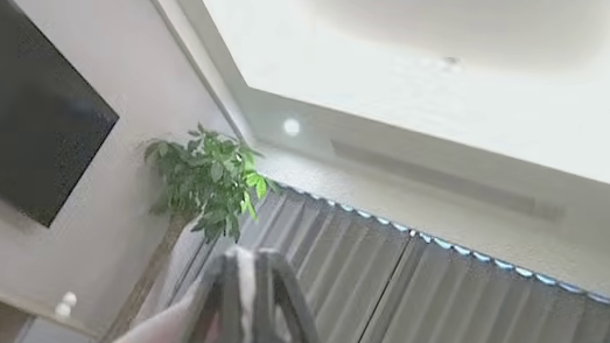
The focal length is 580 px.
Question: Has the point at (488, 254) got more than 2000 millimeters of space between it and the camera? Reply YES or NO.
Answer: YES

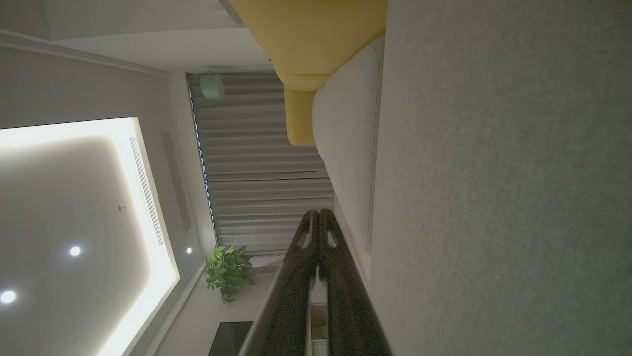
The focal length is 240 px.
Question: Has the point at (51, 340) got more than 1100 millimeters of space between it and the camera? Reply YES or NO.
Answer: YES

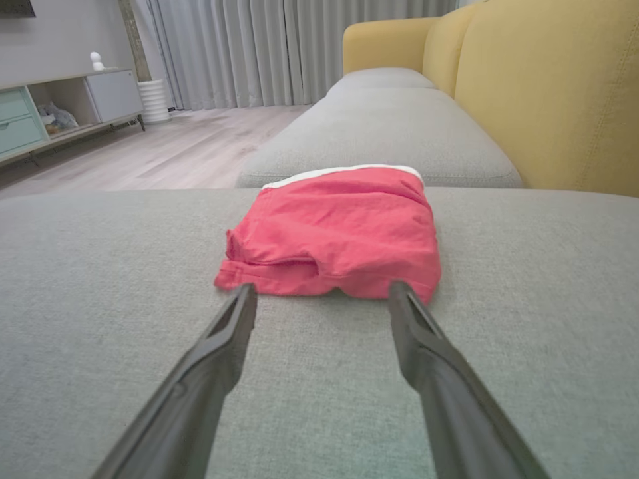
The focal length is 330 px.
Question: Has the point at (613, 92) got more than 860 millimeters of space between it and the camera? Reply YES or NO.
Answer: NO

